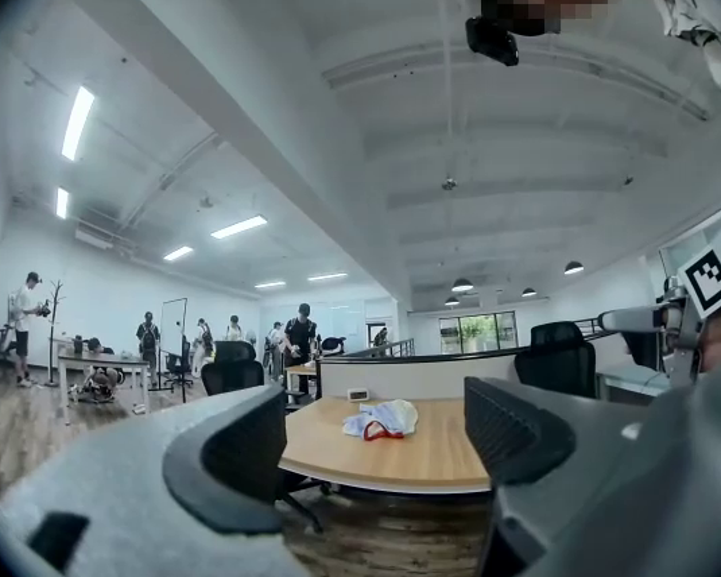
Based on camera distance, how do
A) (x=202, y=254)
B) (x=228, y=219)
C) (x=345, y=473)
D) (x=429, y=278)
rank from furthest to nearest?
(x=429, y=278) > (x=202, y=254) > (x=228, y=219) > (x=345, y=473)

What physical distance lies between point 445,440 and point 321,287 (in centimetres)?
591.9

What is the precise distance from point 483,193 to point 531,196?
107.8 centimetres

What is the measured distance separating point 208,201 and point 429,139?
3.078m

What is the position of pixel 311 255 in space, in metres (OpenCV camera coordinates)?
(-1.365, -0.925, 5.619)

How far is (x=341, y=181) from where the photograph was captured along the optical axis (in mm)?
1825

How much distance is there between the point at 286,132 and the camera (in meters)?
1.027

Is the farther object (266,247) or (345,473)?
(266,247)

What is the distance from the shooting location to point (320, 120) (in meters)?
1.403

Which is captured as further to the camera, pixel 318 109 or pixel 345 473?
pixel 318 109

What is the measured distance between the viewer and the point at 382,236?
331.0cm

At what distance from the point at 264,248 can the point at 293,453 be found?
5254 mm

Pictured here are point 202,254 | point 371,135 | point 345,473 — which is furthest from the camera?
point 202,254

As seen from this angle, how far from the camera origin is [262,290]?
20.925 feet

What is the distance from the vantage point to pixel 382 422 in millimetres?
790

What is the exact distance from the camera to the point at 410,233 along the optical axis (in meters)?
4.519

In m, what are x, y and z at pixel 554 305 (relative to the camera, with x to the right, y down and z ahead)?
(6.136, 0.567, 4.874)

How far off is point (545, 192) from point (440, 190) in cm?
218.2

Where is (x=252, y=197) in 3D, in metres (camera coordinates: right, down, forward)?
(-1.933, -1.604, 3.241)

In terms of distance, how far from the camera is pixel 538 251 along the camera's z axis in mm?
4661

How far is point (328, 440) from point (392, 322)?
506.4cm

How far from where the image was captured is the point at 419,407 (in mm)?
1019

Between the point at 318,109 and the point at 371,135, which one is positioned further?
the point at 371,135
